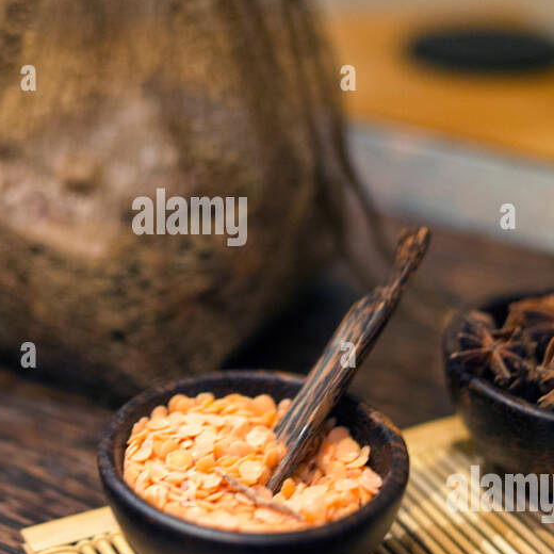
Operator: So how far away from us is the spot at pixel (87, 29) in this picture?
Robot: Looks like 53.5 centimetres.
Operator: How far is the bowl of orange flakes at pixel (229, 500) from where the picture was taken?
Robot: Around 42.9 centimetres.
Operator: What's farther from the viewpoint: the spot at pixel (53, 202) or the wooden stirring stick at pixel (345, 356)?
Robot: I think the spot at pixel (53, 202).
Operator: What's the range from the camera to the spot at pixel (479, 215)?
Robot: Estimated at 66.8 centimetres.
Operator: What is the true 3D distance from the bowl of orange flakes at pixel (229, 500) to the wooden stirring stick at pixel (345, 356)?
Robot: About 5.0 centimetres.
Operator: The spot at pixel (179, 84) — depth?
Robot: Roughly 53.1 centimetres.
